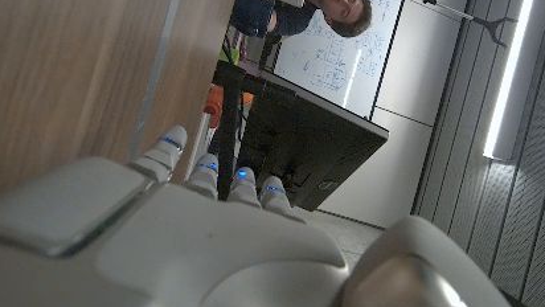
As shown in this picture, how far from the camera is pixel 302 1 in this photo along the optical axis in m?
0.66

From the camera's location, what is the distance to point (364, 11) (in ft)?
4.18

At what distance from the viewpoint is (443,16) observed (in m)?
2.23

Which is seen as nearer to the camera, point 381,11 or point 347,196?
point 381,11

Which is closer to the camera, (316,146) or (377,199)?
(316,146)

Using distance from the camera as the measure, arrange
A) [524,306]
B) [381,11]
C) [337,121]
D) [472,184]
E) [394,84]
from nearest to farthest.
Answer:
[337,121] → [524,306] → [472,184] → [381,11] → [394,84]

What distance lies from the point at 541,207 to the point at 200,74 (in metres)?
1.73

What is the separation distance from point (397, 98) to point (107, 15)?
2419 millimetres

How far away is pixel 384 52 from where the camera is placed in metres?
2.00

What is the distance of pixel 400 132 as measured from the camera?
2.32 m

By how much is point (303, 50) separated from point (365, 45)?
0.45 metres

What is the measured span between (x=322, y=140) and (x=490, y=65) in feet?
5.90

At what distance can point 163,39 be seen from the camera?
0.863 feet

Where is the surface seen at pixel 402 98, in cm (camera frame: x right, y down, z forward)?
(108.6, -42.1, 228.8)

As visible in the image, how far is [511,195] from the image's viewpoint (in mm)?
1494

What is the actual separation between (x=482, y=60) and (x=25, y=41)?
8.218ft

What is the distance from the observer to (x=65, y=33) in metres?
0.15

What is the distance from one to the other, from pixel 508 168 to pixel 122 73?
1992 millimetres

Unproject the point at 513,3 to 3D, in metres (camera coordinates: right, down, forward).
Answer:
(1.634, -0.938, 1.742)

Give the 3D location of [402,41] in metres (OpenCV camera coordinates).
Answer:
(1.074, -0.848, 2.240)

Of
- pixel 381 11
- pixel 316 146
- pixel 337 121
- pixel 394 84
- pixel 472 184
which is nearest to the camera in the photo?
pixel 337 121

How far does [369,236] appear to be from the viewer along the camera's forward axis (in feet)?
6.84

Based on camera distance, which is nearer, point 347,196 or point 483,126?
point 483,126
